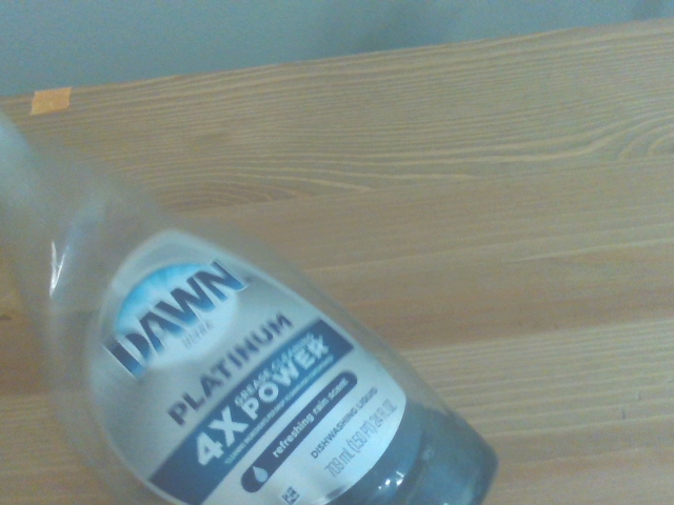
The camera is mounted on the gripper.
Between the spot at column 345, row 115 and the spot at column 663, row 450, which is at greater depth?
the spot at column 345, row 115
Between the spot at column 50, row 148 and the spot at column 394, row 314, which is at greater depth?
the spot at column 50, row 148
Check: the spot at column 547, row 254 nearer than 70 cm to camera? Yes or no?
yes
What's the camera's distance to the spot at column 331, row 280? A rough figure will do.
about 29 cm
